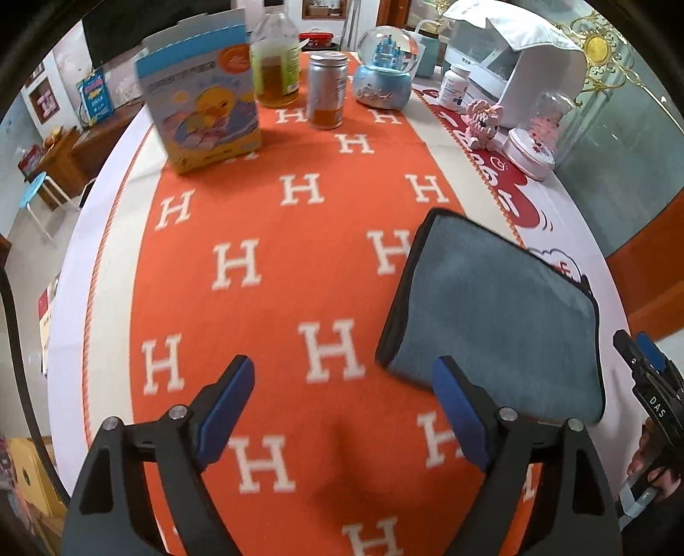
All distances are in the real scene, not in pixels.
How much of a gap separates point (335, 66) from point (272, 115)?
14.0cm

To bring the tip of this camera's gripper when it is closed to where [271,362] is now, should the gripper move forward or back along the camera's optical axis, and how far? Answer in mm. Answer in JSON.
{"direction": "forward", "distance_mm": 65}

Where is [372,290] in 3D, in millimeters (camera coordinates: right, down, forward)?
(28, 0, 228)

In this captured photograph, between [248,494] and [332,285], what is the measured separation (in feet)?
0.62

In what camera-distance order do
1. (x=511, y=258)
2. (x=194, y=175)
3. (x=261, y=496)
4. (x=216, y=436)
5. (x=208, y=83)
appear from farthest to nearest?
(x=194, y=175), (x=511, y=258), (x=208, y=83), (x=261, y=496), (x=216, y=436)

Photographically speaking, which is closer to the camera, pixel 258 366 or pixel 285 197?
pixel 258 366

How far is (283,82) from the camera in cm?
30.4

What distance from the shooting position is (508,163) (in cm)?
35.1

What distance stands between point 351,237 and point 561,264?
301 mm

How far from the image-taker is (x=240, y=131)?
255 millimetres

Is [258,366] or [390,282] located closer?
[258,366]

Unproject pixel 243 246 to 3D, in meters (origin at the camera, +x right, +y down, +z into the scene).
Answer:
(-0.091, -0.041, 0.235)

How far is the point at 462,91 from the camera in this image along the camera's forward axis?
357mm

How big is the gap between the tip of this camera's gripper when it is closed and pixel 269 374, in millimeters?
88

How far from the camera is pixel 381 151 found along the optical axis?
31.0 cm

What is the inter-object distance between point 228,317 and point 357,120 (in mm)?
334

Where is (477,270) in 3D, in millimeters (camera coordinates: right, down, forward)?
(135, -19, 234)

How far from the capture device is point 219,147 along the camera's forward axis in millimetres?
263

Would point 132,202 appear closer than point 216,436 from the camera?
No

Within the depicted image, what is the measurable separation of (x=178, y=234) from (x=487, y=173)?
1.370 ft

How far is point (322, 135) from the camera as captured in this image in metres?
0.32

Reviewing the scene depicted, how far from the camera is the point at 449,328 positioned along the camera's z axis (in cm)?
19.7

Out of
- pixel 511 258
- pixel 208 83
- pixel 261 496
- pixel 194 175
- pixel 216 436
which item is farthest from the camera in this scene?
pixel 194 175

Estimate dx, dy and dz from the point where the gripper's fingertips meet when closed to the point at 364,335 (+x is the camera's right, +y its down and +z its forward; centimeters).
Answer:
(2.0, 0.2, 8.0)

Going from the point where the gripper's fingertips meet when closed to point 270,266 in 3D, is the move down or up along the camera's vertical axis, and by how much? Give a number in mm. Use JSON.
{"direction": "up", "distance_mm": 56}

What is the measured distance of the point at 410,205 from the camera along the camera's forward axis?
0.27 m

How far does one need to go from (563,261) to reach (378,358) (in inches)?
12.30
